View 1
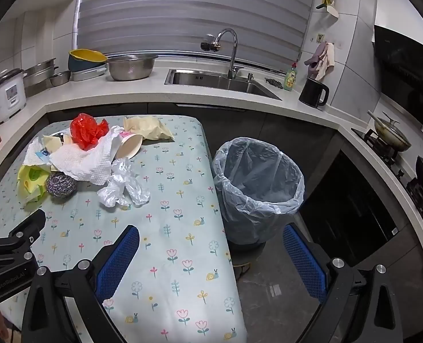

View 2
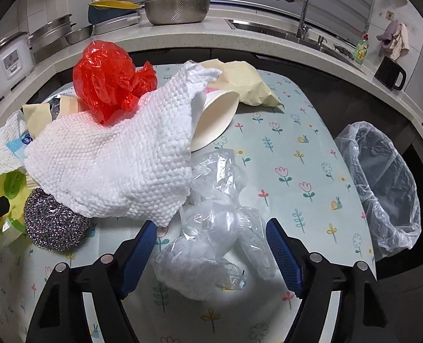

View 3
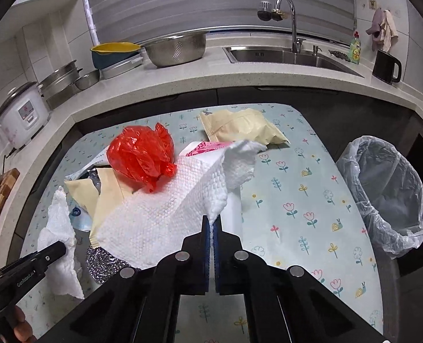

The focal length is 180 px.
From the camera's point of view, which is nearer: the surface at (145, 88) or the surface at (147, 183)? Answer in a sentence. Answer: I'd say the surface at (147, 183).
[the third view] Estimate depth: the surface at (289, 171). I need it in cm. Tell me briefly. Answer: Looks like 25.5 cm.
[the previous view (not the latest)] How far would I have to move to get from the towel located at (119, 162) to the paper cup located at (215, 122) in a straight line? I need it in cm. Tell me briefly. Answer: Looks like 11.6 cm.
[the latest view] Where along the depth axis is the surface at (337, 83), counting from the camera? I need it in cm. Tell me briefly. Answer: About 39.7 cm.
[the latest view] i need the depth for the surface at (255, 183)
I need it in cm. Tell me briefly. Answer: About 24.8 cm from the camera.
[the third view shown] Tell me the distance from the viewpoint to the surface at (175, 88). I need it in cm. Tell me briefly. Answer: 43.7 cm or so.
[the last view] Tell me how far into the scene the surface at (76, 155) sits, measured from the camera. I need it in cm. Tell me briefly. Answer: Roughly 39.4 cm.
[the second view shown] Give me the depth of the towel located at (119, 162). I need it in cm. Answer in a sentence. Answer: I'd estimate 11.2 cm.
